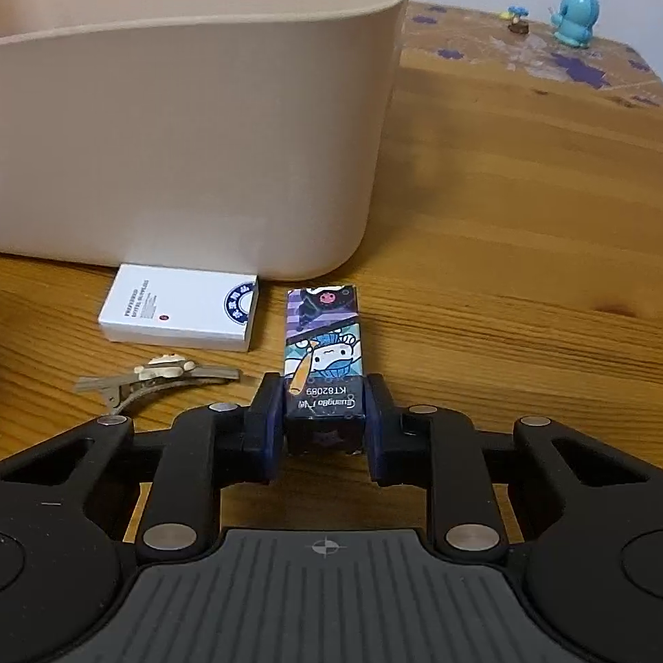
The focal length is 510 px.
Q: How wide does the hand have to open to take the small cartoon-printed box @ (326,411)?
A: Around 2.1 cm, I'd say.
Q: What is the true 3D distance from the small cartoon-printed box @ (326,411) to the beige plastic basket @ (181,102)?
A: approx 10.0 cm
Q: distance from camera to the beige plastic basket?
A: The camera is 14.7 cm from the beige plastic basket.
